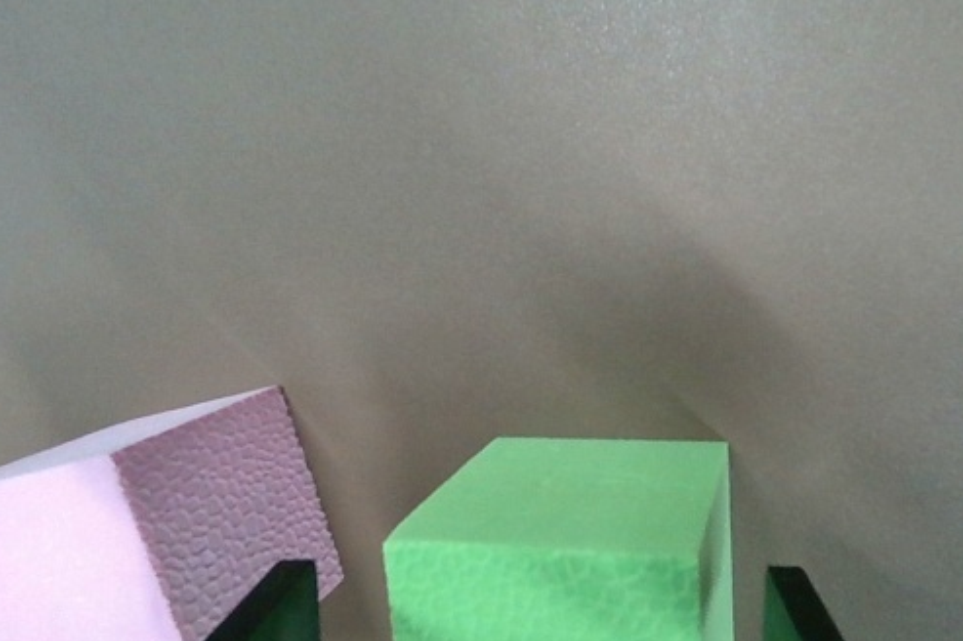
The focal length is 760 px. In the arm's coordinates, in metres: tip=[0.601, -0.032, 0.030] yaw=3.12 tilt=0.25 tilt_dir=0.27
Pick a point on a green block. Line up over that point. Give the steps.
Green block: pixel (559, 577)
Where the gripper would land: (542, 603)
Gap right in the picture ≈ 0.013 m
Gap up in the picture ≈ 0.021 m
Picture right, in the arm's axes = (cos(yaw), sin(yaw)) = (cos(3.12), sin(3.12)) = (-1.000, 0.022)
Picture up, in the arm's axes = (-sin(yaw), cos(yaw)) = (-0.022, -1.000)
Move = gap right × picture right + gap up × picture up = 0.013 × (-1.000, 0.022) + 0.021 × (-0.022, -1.000) = (-0.013, -0.021) m
Target = tip + move = (0.601, -0.032) + (-0.013, -0.021) = (0.588, -0.053) m
Length of the move = √((-0.013)² + (-0.021)²) = 0.025 m
Lined up before the move (within 0.02 m)? 0.025 ≥ 0.02, so no
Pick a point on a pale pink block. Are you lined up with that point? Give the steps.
Pale pink block: pixel (108, 548)
Where the gripper would land: (542, 603)
Gap right in the picture ≈ -0.090 m
Gap up in the picture ≈ 0.014 m
Picture right, in the arm's axes = (cos(yaw), sin(yaw)) = (cos(3.12), sin(3.12)) = (-1.000, 0.022)
Picture up, in the arm's axes = (-sin(yaw), cos(yaw)) = (-0.022, -1.000)
Move = gap right × picture right + gap up × picture up = -0.090 × (-1.000, 0.022) + 0.014 × (-0.022, -1.000) = (0.090, -0.016) m
Target = tip + move = (0.601, -0.032) + (0.090, -0.016) = (0.691, -0.048) m
Length of the move = √(0.090² + (-0.016)²) = 0.091 m
Lined up (within 0.02 m)? 0.091 ≥ 0.02, so no
